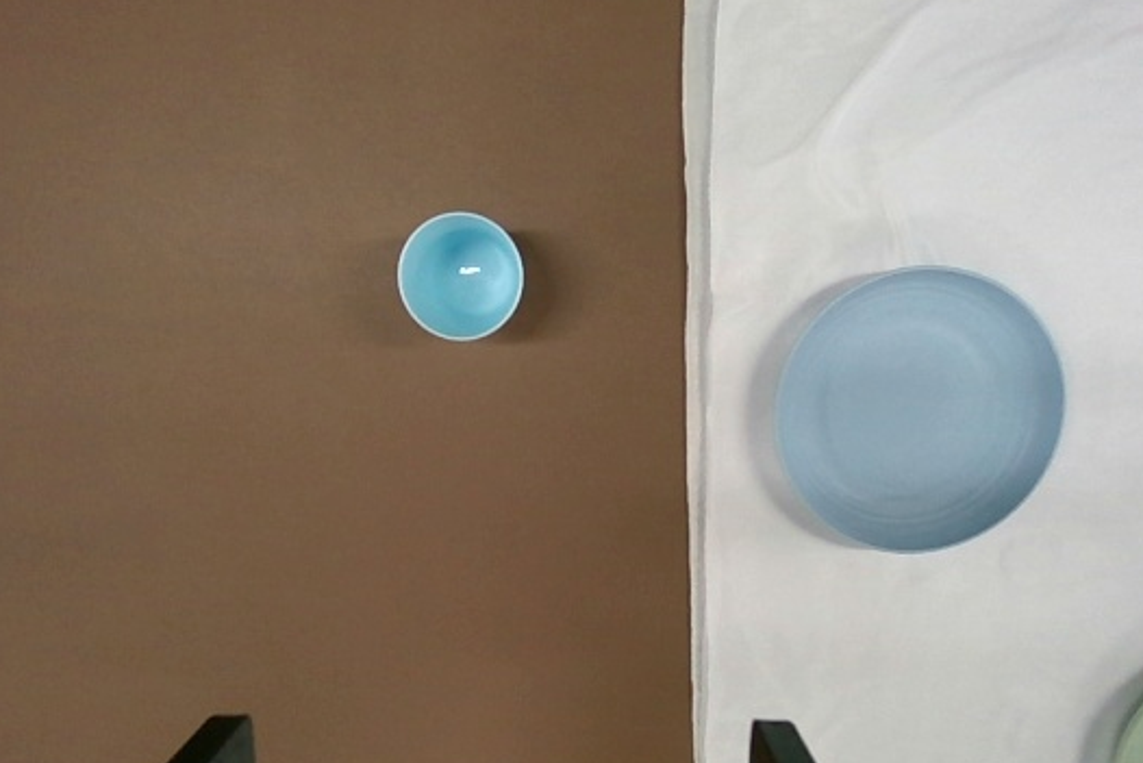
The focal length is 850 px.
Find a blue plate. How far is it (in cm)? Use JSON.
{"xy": [920, 409], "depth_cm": 58.5}
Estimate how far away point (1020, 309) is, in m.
0.568
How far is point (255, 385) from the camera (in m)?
0.600
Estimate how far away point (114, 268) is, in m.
0.588
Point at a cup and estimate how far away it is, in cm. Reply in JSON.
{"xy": [461, 277], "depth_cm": 58.1}
